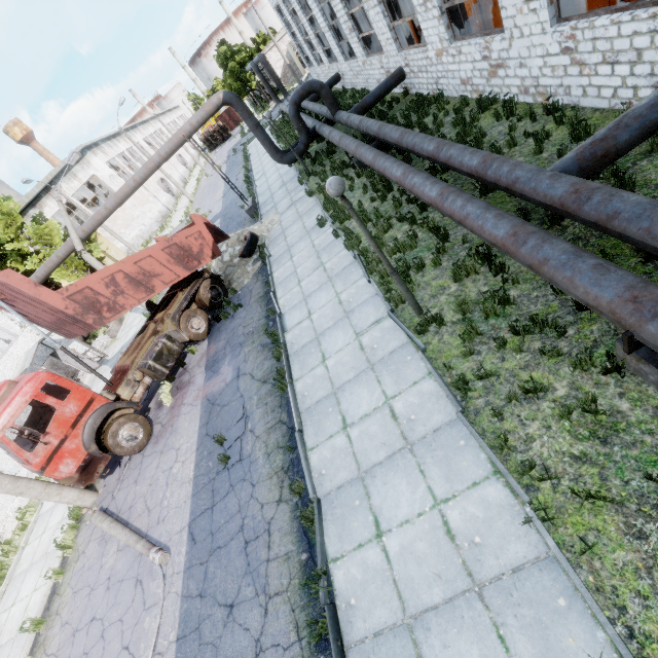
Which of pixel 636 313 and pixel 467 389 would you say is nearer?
pixel 636 313

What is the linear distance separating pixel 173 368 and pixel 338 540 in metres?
10.3

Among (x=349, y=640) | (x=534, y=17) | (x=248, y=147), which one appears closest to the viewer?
(x=349, y=640)

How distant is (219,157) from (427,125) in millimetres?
44650

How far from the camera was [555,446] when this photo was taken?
4375mm

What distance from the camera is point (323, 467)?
6.31m

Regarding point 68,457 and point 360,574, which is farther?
point 68,457

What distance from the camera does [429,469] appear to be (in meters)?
5.15

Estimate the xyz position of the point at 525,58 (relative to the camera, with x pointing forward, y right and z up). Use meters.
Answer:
(8.66, 5.18, 7.13)

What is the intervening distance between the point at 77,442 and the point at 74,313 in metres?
3.67

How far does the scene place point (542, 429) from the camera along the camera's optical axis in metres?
4.58

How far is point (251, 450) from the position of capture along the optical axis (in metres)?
7.74

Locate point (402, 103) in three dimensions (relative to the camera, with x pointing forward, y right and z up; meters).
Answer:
(15.85, 3.54, 10.87)

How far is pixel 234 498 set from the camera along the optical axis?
7164 mm

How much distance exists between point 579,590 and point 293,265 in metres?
11.0

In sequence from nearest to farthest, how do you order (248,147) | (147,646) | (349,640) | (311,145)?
(349,640) → (147,646) → (311,145) → (248,147)

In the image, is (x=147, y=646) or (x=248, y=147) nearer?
(x=147, y=646)

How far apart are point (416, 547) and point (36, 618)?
10.2m

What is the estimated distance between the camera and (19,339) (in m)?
17.5

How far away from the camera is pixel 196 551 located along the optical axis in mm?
6902

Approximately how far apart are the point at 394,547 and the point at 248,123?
18533 mm

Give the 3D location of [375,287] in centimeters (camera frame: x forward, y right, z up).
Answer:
(840, 119, 106)

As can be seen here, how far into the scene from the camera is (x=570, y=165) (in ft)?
18.0
